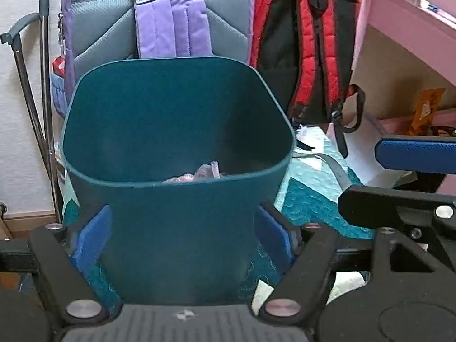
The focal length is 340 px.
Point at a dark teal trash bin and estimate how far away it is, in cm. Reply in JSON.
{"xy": [178, 201], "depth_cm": 27.7}
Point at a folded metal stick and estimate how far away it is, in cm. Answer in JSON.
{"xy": [46, 91], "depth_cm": 65.0}
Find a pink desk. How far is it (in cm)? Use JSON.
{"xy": [449, 39], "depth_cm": 46.4}
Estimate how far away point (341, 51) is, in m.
0.69
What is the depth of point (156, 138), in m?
0.51
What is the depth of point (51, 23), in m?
0.61
